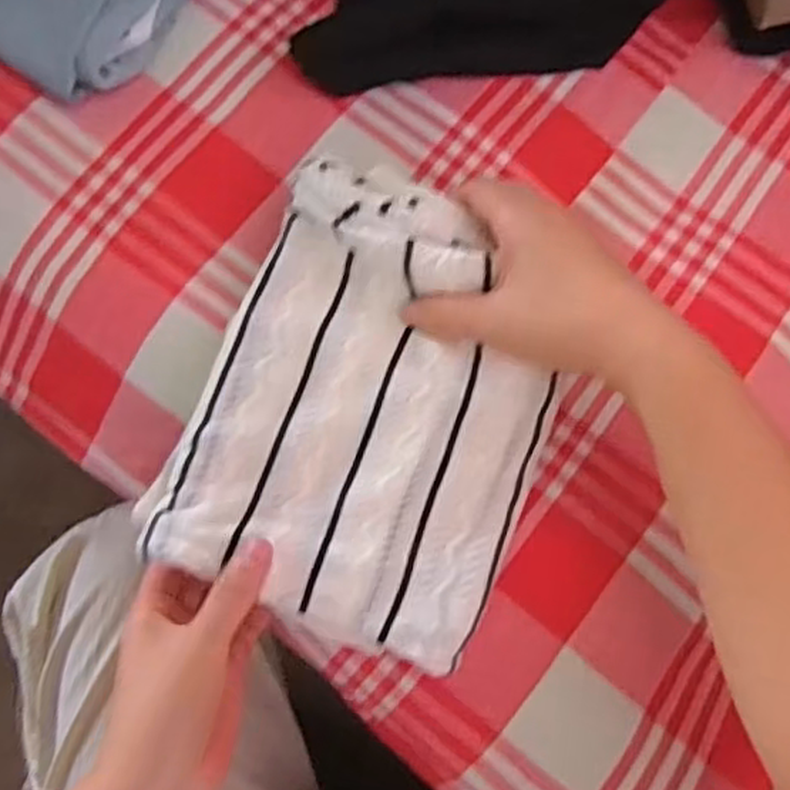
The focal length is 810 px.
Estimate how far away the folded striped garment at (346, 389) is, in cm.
40.0
